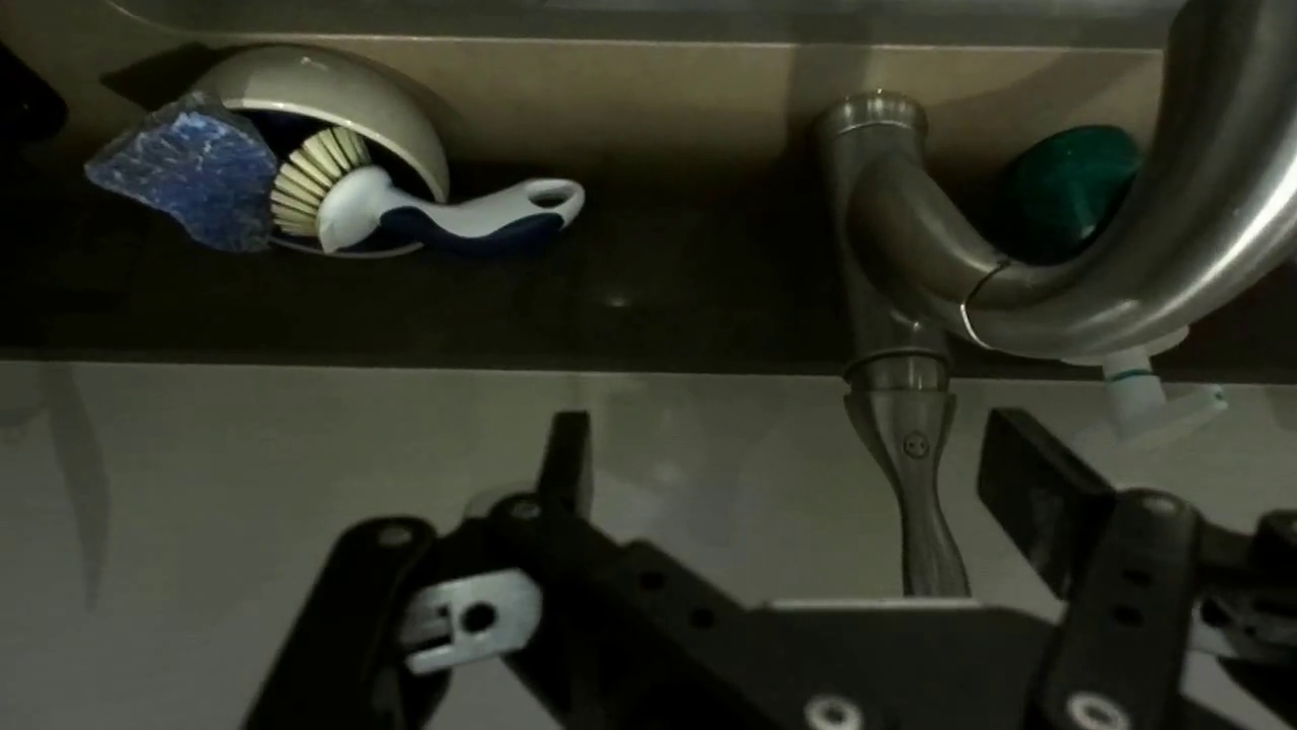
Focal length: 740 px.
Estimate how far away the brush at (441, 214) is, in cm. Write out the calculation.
Actual span ≈ 13.9 cm
Opposite edges: (277, 176), (548, 240)
Span in the image = √((548 − 277)² + (240 − 176)²) = 278 px
Depth = focal length × actual span / span in the image = 740 × 13.9 / 278 = 37.0 cm
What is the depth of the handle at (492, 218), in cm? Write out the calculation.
Actual span ≈ 10.6 cm
Opposite edges: (381, 226), (577, 213)
Span in the image = √((577 − 381)² + (226 − 213)²) = 196 px
Depth = focal length × actual span / span in the image = 740 × 10.6 / 196 = 40.0 cm
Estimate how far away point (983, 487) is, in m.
0.162
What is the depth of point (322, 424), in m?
0.439
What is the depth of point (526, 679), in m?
0.113
